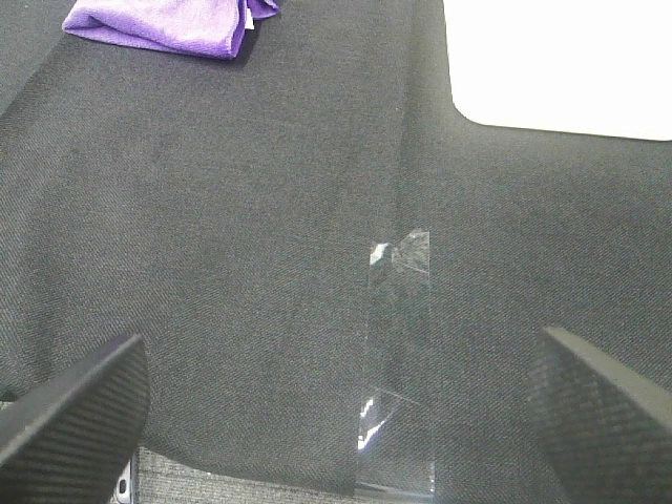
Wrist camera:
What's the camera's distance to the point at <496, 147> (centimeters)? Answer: 45.2 centimeters
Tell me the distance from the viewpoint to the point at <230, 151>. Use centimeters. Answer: 43.6 centimeters
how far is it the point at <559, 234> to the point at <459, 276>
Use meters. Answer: 0.091 meters
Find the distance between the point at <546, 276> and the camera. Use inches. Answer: 15.1 inches
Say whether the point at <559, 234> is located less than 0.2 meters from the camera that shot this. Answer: Nope
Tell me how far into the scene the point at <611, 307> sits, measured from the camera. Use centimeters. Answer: 37.3 centimeters
